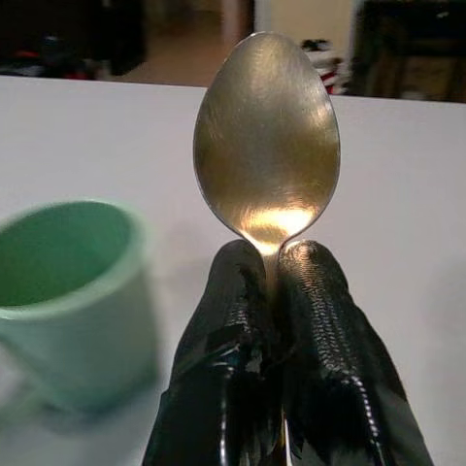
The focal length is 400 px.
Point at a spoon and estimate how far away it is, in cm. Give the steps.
Position in the image: (266, 133)
Opposite edges: (196, 121), (330, 198)
Apparent span = sqrt((330 - 196)^2 + (198 - 121)^2) = 155 px
Physical span ≈ 4.4 cm
Depth = focal length * physical span / apparent span = 400 * 4.4 / 155 = 11.4 cm
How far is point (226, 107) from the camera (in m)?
0.113
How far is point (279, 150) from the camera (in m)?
0.114
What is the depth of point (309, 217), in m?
0.113
